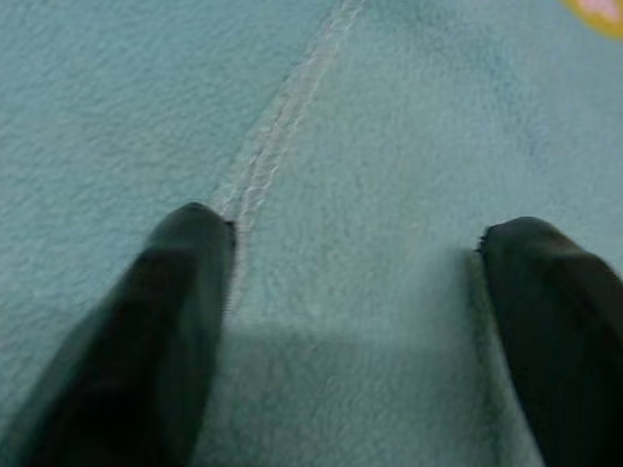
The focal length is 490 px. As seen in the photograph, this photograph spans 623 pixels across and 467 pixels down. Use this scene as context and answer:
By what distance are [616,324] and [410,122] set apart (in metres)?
0.064

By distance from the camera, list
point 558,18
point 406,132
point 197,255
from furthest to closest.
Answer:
point 558,18 > point 406,132 > point 197,255

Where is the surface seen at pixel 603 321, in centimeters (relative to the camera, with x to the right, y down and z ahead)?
(3.8, 1.2, 6.4)

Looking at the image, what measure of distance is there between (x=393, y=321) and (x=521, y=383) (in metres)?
0.025

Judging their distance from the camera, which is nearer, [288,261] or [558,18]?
[288,261]

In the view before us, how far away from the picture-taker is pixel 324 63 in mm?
110

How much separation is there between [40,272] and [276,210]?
0.043 m

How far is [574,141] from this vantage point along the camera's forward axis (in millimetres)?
128

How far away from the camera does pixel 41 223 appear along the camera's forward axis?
0.086 m

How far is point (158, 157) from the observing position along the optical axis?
0.095 meters

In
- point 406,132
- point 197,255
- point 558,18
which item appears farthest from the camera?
point 558,18

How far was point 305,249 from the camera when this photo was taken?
3.81 inches

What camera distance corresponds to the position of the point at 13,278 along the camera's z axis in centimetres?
8.1

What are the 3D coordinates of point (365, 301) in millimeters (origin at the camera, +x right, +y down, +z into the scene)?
(11, 13, 97)

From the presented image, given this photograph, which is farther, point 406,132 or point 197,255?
point 406,132

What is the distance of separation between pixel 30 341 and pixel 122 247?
20mm

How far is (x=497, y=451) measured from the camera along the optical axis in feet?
0.309

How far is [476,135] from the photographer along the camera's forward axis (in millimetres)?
118

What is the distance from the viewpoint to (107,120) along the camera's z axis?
0.093 m

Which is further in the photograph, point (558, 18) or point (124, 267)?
point (558, 18)

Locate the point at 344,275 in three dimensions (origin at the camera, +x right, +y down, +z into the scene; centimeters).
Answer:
(0.6, 0.8, 9.7)

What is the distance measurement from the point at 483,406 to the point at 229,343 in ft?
0.167

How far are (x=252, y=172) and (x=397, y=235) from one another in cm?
3.3
